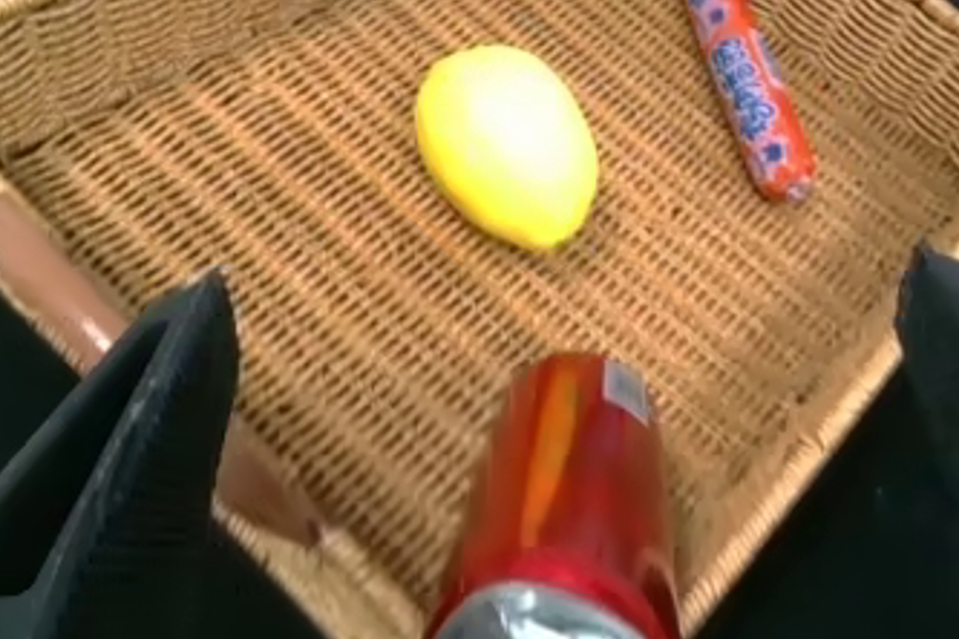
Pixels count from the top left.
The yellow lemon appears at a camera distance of 34.6 cm.
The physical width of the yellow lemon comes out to 8.0 cm.
